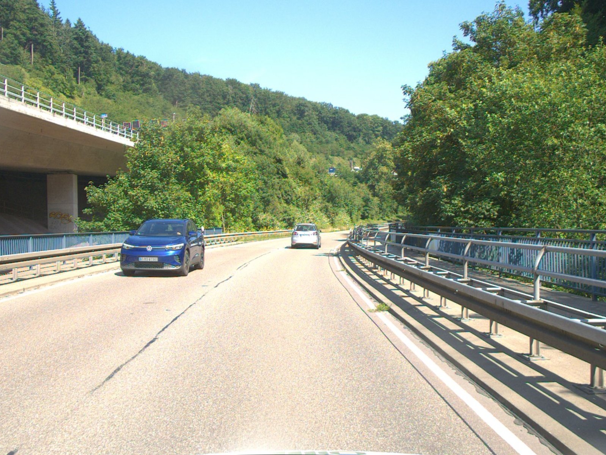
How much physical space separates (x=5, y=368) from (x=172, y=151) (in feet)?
102

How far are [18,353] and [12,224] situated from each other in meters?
52.4

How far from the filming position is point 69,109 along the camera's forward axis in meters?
45.4

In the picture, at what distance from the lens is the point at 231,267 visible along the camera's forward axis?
20414 millimetres

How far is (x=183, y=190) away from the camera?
43185 millimetres

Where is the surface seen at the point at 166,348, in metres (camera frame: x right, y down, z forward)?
(-1.66, 1.40, 7.39)

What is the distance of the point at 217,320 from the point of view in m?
9.48

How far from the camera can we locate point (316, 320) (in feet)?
31.5

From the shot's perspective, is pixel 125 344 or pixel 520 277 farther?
pixel 520 277

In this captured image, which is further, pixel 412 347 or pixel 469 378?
pixel 412 347

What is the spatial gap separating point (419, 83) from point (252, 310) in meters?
17.7

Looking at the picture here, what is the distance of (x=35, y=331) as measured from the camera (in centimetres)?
838

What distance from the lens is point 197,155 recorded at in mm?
43430

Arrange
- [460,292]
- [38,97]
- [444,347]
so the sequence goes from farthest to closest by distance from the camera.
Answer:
[38,97], [460,292], [444,347]

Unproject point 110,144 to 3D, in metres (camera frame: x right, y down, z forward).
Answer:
(-19.44, -8.01, 61.22)

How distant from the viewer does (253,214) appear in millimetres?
76929

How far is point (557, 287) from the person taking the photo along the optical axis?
12.7 metres

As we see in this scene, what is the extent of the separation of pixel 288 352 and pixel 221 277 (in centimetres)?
947

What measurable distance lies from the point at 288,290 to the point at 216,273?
4.53 m

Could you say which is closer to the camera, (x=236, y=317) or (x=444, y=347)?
(x=444, y=347)

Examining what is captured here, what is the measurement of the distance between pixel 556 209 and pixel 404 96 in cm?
1231

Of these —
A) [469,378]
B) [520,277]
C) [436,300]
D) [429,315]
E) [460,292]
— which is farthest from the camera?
[520,277]

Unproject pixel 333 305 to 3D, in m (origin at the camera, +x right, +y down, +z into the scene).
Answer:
(0.57, 1.39, 11.51)
